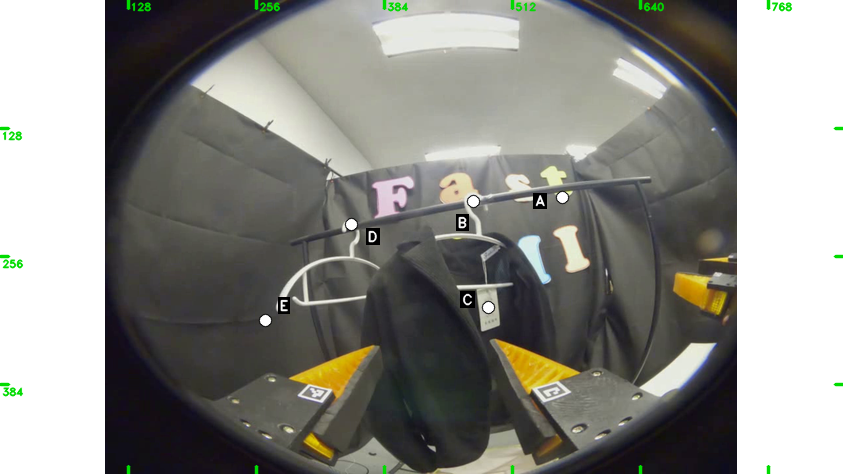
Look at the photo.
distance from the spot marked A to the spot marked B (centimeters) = 96
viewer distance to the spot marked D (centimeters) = 48
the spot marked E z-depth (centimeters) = 69
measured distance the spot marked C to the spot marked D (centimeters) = 37
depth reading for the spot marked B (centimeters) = 42
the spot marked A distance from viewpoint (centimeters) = 102
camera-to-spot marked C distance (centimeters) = 38
